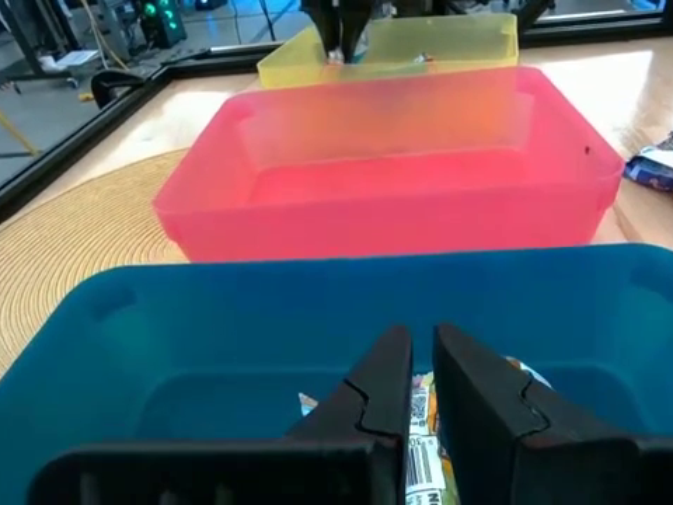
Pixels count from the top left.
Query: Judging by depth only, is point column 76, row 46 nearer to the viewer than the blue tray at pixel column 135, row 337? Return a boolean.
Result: False
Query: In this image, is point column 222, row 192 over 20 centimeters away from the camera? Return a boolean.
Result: True
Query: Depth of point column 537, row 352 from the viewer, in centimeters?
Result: It's roughly 21.3 centimeters from the lens.
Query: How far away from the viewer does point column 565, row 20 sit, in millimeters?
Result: 636 millimeters, roughly.
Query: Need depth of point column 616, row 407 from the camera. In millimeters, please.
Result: Roughly 190 millimeters from the viewpoint.
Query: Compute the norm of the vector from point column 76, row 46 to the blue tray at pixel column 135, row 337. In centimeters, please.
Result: 438.2 centimeters or so.
